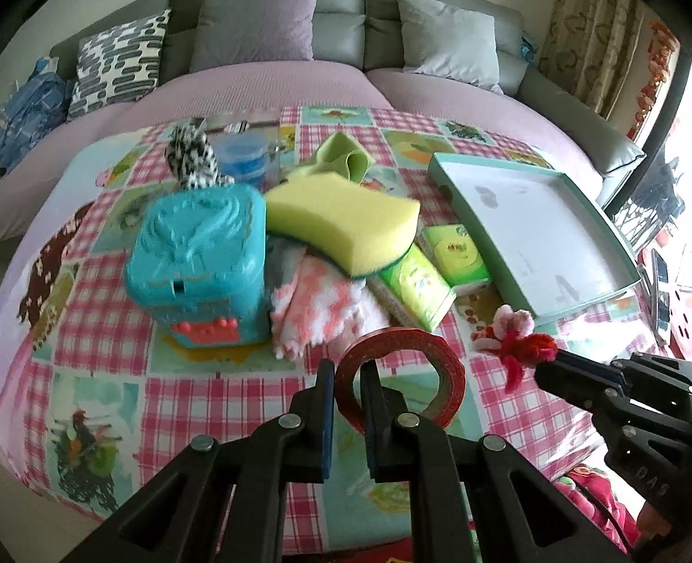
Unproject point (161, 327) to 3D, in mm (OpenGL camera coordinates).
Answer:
(-146, -35, -187)

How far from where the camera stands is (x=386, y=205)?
174 mm

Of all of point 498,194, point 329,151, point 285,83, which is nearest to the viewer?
point 329,151

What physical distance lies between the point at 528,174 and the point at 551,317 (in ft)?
0.916

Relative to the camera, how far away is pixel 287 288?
15.3cm

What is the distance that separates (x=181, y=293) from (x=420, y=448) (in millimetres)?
119

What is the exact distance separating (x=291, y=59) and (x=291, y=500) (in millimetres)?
1019

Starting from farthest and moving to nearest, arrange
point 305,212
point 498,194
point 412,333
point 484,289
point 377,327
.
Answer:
point 498,194 > point 484,289 > point 377,327 > point 305,212 > point 412,333

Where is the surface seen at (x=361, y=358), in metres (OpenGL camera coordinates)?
(0.006, -0.031, -0.111)

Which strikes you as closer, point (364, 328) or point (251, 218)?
point (251, 218)

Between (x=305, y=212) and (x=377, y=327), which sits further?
(x=377, y=327)

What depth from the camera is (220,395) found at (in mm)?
165

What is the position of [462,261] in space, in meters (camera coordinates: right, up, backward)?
(0.099, 0.018, -0.224)

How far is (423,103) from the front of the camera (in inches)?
21.88

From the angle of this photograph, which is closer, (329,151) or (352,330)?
(352,330)

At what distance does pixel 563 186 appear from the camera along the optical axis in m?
0.369

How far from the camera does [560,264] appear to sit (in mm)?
267

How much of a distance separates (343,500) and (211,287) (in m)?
0.142

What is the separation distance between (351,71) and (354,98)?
0.337 m

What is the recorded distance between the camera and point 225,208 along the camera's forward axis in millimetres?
138

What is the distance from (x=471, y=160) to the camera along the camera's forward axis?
0.327 meters

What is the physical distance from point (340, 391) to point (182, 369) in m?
0.133

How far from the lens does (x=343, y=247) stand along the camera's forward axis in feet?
0.494
